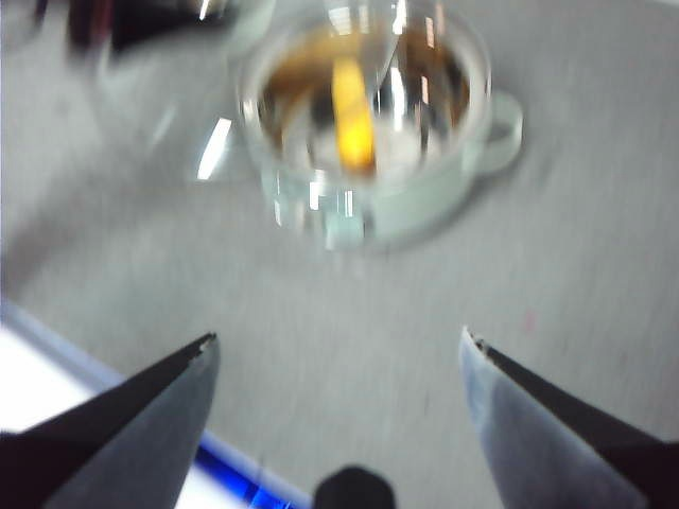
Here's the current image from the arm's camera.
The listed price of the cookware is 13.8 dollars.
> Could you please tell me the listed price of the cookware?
13.8 dollars
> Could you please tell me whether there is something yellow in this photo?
Yes, there is a yellow item in the photo.
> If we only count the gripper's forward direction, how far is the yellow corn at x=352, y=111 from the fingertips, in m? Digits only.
0.403
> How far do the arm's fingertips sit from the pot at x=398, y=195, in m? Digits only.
0.297
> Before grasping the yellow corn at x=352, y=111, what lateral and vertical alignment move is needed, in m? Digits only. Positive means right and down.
(0.006, -0.029)
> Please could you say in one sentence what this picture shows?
The picture shows a gripper's view of a pale green and silver pot holding a yellow item on a grey surface.
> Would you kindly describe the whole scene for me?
A shiny metal pot with pale green handles sits on a grey surface, with a long yellow item inside it. The tips of a gripper reach in from the bottom edge, and a blurry, transparent, shiny object is at the upper left. A bright white and blue area shows in the lower left corner.
